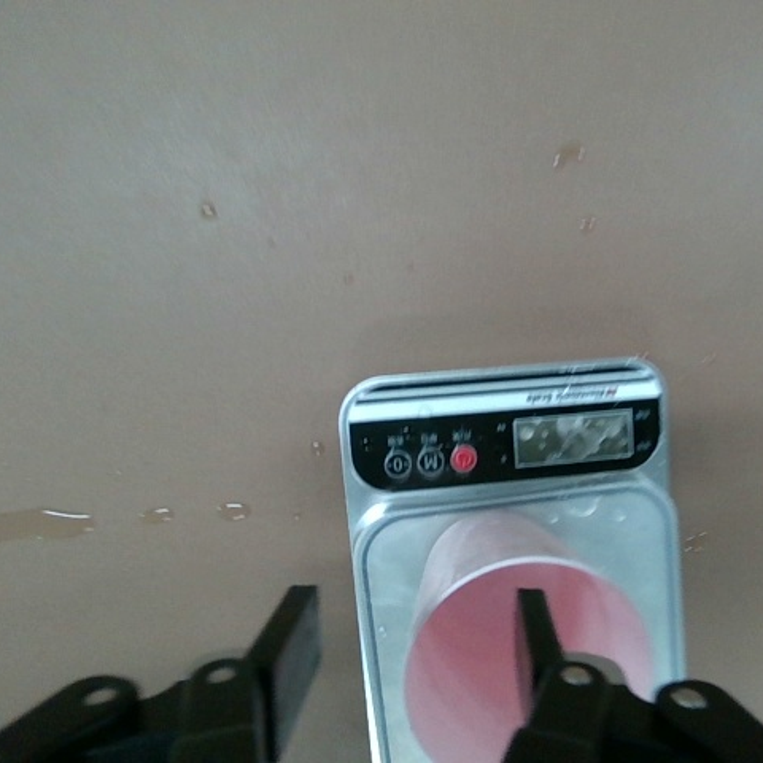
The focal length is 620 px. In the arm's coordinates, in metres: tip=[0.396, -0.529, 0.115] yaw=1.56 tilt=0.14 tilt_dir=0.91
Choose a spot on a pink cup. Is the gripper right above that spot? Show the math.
Pink cup: pixel (476, 722)
Where the gripper would land: (404, 487)
Offset right in the image ≈ 0.022 m
Offset up in the image ≈ -0.067 m
Image right, in the arm's axes = (cos(yaw), sin(yaw)) = (cos(1.56), sin(1.56)) = (0.011, 1.000)
Image up, in the arm's axes = (-sin(yaw), cos(yaw)) = (-1.000, 0.011)
Move = offset right × image right + offset up × image up = 0.022 × (0.011, 1.000) + (-0.067) × (-1.000, 0.011) = (0.067, 0.021) m
New position = tip + move = (0.396, -0.529) + (0.067, 0.021) = (0.463, -0.508) m
Length of the move = √(0.067² + 0.021²) = 0.070 m
Lined up (within 0.02 m)? 0.070 ≥ 0.02, so no
